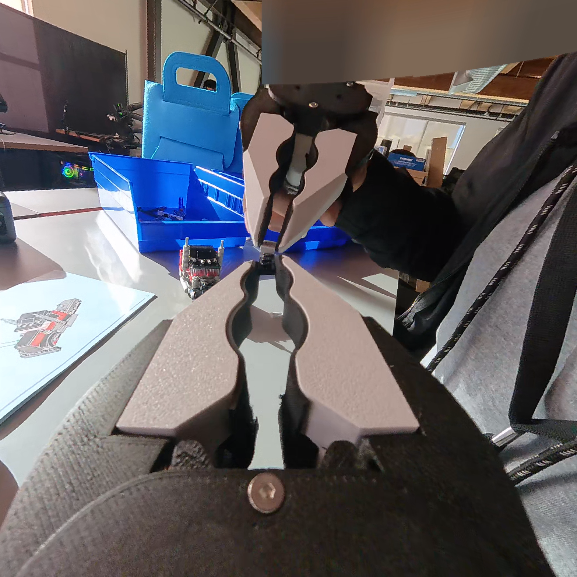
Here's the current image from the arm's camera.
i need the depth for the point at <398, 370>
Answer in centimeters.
8.0 cm
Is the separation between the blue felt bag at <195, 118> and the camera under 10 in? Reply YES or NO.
NO
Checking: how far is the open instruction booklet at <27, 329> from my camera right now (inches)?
9.2 in
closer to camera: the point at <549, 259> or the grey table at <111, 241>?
the point at <549, 259>
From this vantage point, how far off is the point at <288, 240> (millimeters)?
161 mm
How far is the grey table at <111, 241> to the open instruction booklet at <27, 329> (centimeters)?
24.2 cm
